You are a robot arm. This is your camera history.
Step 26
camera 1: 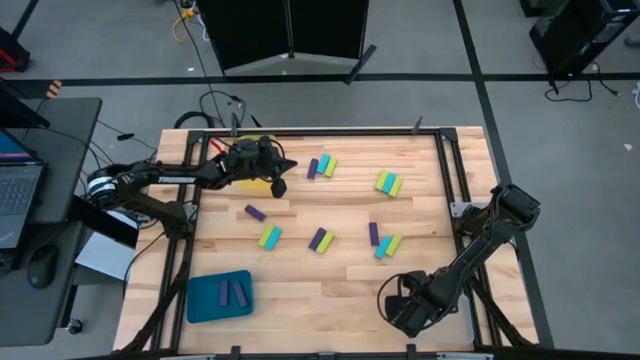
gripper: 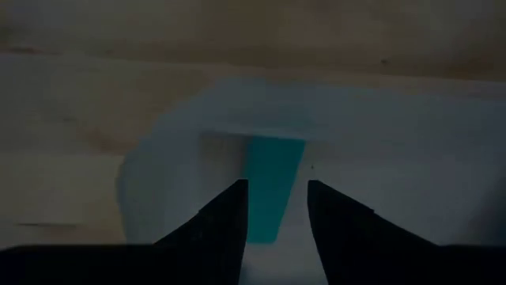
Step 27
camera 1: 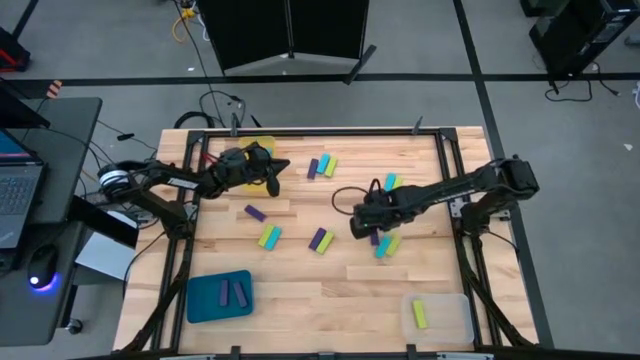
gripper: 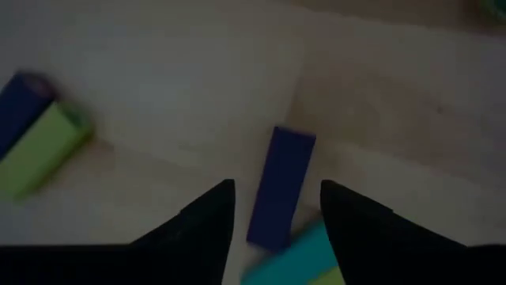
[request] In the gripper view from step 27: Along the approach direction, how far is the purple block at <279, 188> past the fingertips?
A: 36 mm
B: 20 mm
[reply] A: 36 mm
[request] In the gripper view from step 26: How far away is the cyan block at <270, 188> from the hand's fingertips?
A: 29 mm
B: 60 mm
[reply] A: 29 mm
